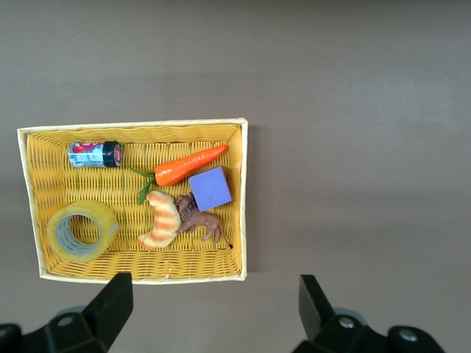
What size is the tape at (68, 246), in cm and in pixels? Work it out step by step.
True span ≈ 11.0 cm
Edge pixels: (70, 204), (95, 258)
Span in the image = √((95 − 70)² + (258 − 204)²) = 60 px
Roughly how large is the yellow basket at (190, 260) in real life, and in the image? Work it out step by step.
True span ≈ 38.4 cm
Edge pixels: (30, 208), (244, 199)
Span in the image = √((244 − 30)² + (208 − 199)²) = 214 px
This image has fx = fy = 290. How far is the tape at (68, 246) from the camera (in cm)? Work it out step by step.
Distance = focal length × true span ÷ span in the image = 290 × 11.0 ÷ 60 = 53.2 cm
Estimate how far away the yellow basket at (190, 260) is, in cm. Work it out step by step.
Distance = focal length × true span ÷ span in the image = 290 × 38.4 ÷ 214 = 52.0 cm
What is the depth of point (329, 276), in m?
0.581
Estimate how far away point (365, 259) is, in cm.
57.5
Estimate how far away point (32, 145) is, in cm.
48.6
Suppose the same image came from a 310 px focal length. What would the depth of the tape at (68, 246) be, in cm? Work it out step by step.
Distance = focal length × true span ÷ span in the image = 310 × 11.0 ÷ 60 = 56.8 cm
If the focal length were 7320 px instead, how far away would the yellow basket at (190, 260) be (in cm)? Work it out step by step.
Distance = focal length × true span ÷ span in the image = 7320 × 38.4 ÷ 214 = 1313.5 cm
